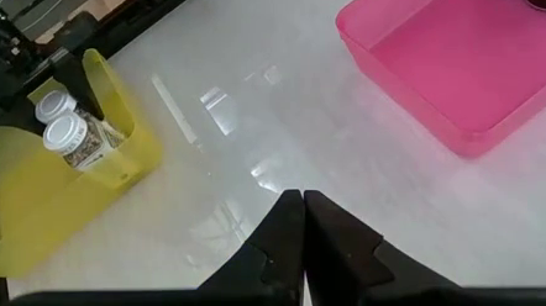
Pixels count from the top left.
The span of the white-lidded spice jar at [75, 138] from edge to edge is 4.7 centimetres.
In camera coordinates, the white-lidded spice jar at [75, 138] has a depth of 39.5 centimetres.
